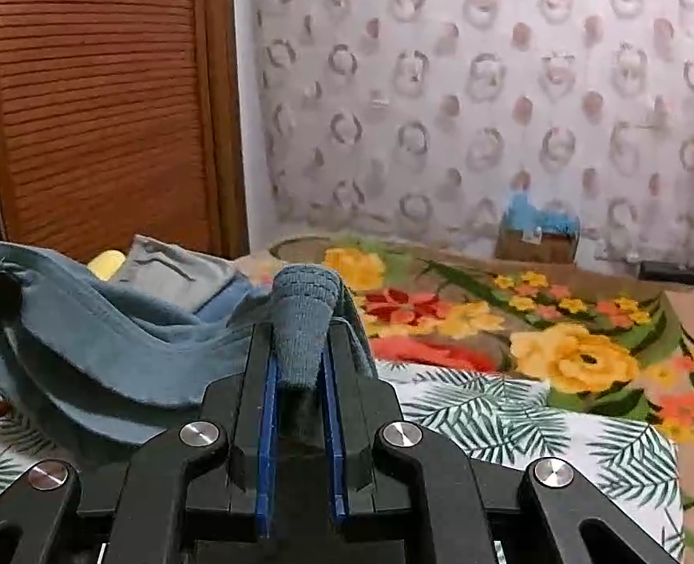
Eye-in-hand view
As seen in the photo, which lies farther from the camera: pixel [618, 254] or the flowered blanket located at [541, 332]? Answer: pixel [618, 254]
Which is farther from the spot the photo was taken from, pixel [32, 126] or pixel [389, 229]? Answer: pixel [389, 229]
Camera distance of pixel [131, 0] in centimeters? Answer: ~101 centimetres
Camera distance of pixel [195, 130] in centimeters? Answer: ~137 centimetres
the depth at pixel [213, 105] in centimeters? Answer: ~142 centimetres
